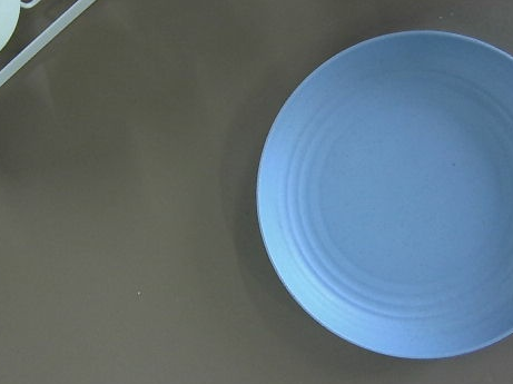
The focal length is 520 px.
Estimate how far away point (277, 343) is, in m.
0.39
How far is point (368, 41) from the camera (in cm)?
36.4
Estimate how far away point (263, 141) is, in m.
0.40
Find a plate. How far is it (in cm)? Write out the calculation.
Pixel: (422, 174)
Opposite edges: (422, 31), (422, 357)
Size in the image = 357 - 31 = 326 px
Physical size ~ 23.1 cm
Distance = focal length * physical size / size in the image = 520 * 23.1 / 326 = 36.8 cm
